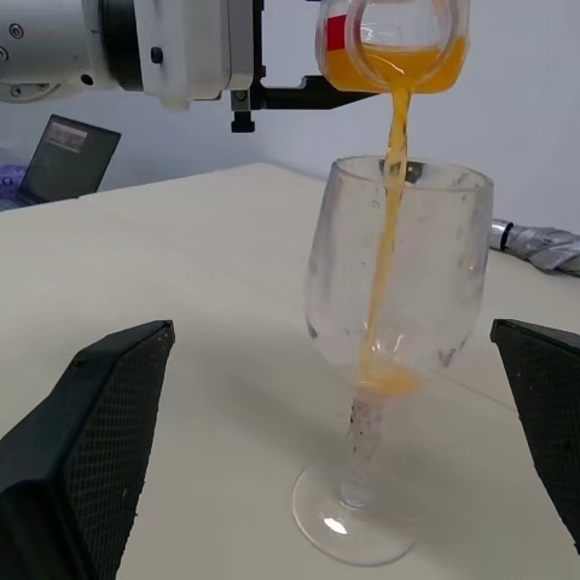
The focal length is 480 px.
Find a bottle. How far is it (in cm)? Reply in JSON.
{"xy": [372, 42], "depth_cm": 17.6}
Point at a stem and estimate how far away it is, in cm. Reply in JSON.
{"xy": [365, 434], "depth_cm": 22.3}
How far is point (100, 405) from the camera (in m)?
0.067
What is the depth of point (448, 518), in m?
0.243
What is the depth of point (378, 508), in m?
0.247
